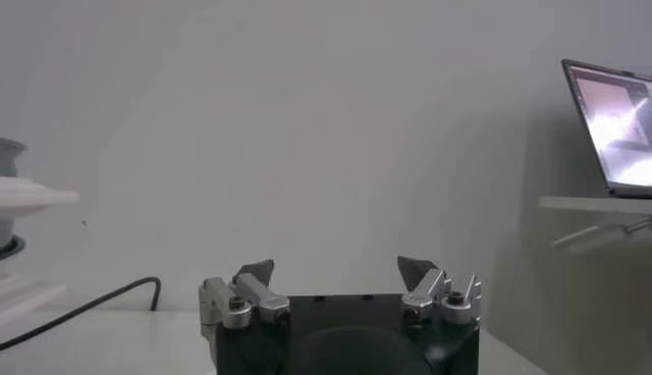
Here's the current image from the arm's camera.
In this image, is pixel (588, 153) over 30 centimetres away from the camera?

Yes.

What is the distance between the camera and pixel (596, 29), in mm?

686

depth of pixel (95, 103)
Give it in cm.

50.6

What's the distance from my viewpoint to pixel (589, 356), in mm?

694

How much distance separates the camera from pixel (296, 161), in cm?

56.3

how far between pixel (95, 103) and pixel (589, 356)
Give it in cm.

103.6

